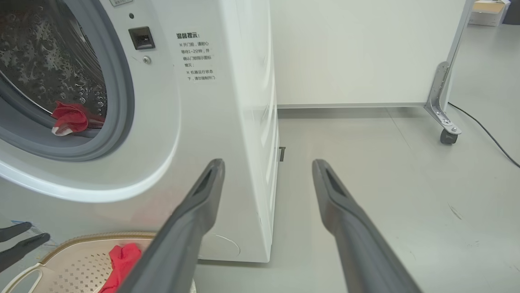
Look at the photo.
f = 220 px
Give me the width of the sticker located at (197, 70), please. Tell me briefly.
About 34 mm.
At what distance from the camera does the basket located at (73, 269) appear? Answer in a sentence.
It's about 421 mm away.
